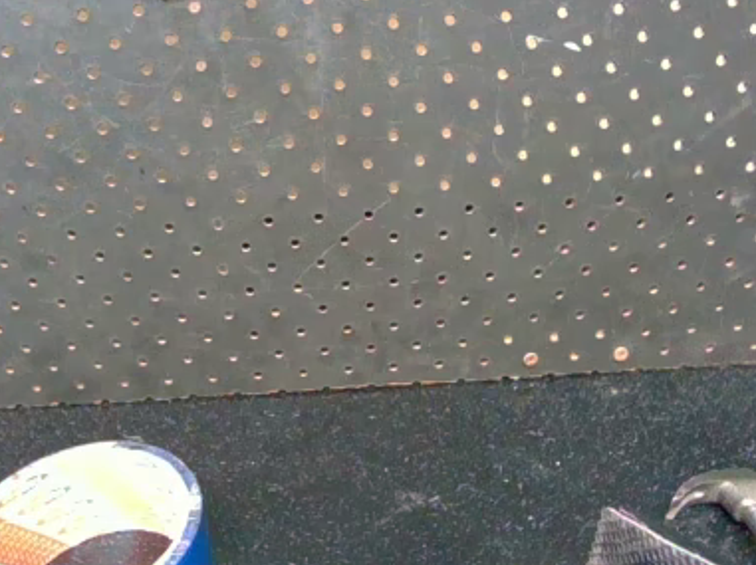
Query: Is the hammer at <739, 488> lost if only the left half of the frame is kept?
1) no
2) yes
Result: 2
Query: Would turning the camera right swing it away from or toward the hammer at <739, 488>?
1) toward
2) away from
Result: 1
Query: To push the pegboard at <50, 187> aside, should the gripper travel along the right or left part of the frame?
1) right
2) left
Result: 2
